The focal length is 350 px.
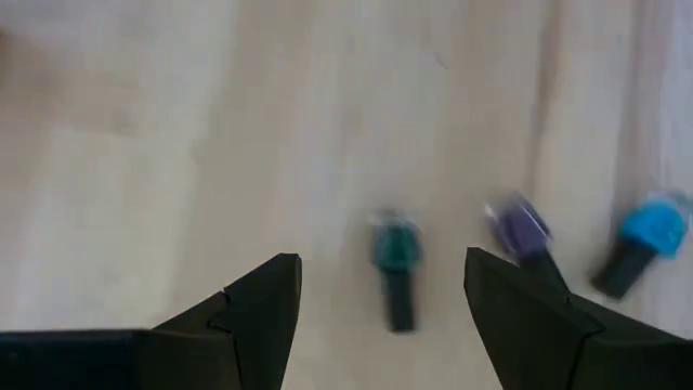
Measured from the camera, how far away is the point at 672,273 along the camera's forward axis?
0.193 meters

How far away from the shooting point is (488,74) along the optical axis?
21.3 centimetres

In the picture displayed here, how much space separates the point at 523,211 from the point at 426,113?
80mm

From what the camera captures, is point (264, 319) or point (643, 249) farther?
point (643, 249)

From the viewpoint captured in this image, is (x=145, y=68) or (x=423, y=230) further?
(x=145, y=68)

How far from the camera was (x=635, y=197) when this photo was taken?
0.200 metres

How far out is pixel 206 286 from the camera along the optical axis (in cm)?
20.7

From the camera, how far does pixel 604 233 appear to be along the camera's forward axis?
0.198m

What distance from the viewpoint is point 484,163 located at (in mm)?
207

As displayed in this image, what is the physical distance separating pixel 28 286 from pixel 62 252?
2.8 cm

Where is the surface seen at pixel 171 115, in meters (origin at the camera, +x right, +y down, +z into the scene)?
(-0.113, -0.053, 0.221)

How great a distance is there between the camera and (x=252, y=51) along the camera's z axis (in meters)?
0.223

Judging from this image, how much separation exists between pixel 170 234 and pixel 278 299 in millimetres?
161

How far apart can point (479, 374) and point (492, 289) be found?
133 mm

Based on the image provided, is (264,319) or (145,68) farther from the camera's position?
(145,68)

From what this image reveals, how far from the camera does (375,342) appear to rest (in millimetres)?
198

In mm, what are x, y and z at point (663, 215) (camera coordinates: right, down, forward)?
(171, 9, 189)

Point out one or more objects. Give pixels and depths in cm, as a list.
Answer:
- green-bodied bottle (396, 264): 19.1 cm
